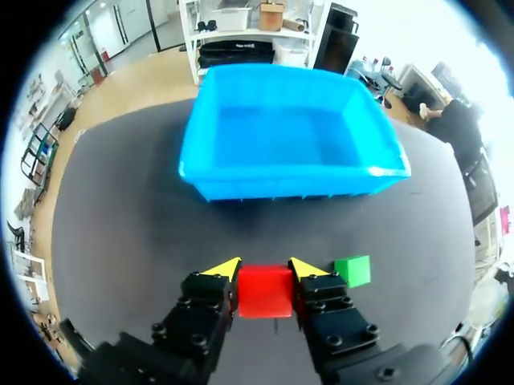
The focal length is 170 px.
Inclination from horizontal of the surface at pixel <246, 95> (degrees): 83 deg
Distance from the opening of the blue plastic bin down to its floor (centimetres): 6.9cm
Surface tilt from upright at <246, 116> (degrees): 85 deg
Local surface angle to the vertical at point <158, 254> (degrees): 90 deg
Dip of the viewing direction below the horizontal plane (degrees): 68 deg
